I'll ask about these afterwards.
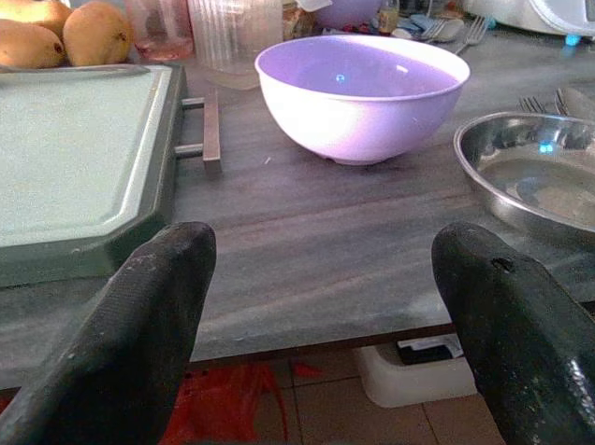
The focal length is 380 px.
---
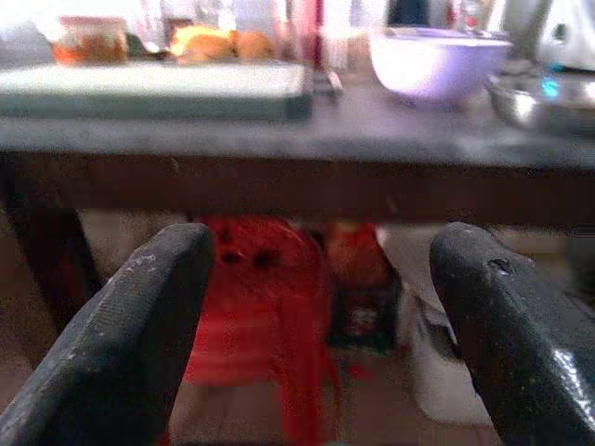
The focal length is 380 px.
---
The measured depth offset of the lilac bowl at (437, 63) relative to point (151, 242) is 0.267m.
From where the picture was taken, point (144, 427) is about 0.064m away.
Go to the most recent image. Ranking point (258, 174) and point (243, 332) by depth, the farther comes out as point (243, 332).
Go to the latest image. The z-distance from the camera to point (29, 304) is 0.449m.
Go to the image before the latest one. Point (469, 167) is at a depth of 0.219m.
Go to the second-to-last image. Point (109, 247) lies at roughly 0.177m from the camera.
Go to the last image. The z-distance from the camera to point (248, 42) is 0.633m.
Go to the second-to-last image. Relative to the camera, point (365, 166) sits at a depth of 0.269m.
